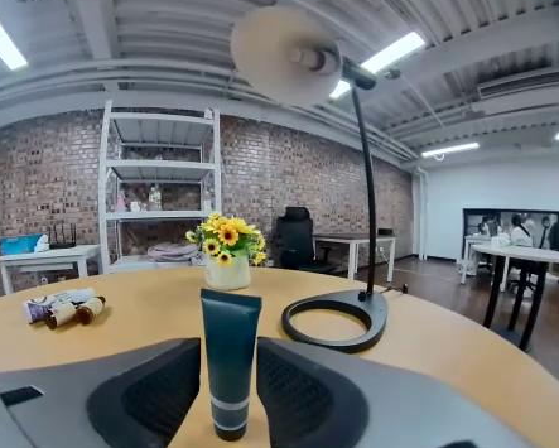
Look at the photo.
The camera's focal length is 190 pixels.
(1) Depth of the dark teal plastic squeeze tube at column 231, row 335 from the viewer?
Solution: 0.09m
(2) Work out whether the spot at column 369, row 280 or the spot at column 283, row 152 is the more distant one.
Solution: The spot at column 283, row 152
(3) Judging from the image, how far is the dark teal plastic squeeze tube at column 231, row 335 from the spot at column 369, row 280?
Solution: 0.32m
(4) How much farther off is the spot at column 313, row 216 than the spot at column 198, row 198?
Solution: 0.97m
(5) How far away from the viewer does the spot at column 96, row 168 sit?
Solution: 1.46m
